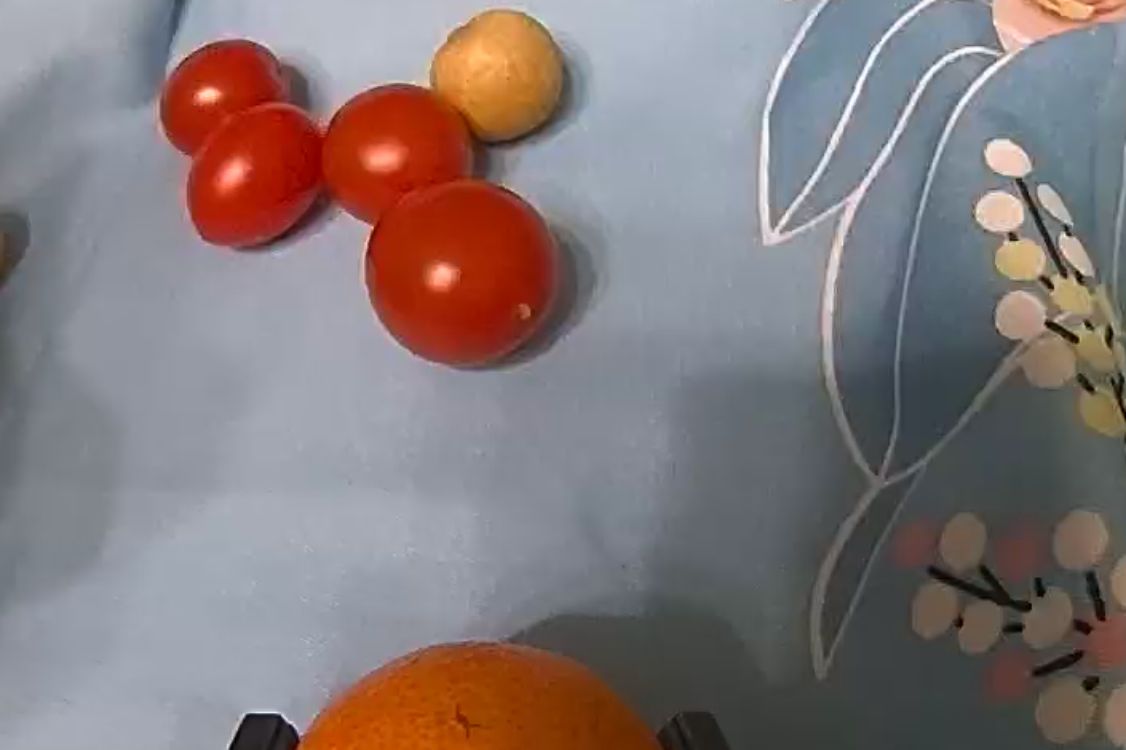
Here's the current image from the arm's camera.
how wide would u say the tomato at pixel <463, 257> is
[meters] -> 0.029 meters
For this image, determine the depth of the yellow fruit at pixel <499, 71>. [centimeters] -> 17.2 centimeters
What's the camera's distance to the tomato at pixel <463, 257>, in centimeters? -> 14.7 centimeters
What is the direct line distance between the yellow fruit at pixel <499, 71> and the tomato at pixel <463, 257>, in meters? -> 0.049 meters
